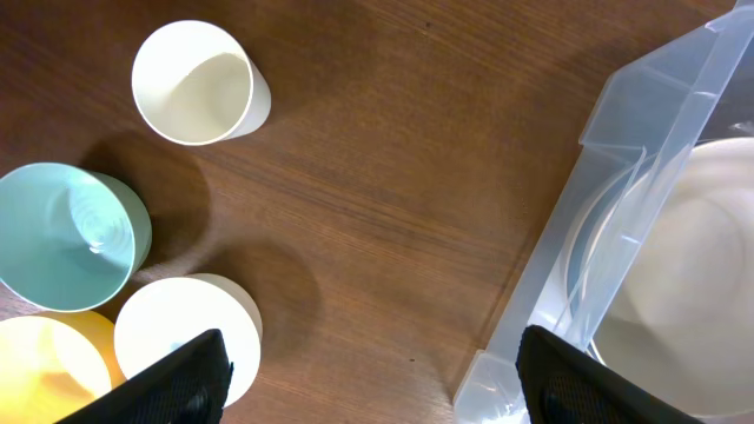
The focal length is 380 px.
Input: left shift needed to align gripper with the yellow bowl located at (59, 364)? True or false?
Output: true
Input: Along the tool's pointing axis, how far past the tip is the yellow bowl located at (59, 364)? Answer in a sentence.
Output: Looking down the gripper's axis, the fingertips are behind the yellow bowl located at (59, 364) by 7.4 inches.
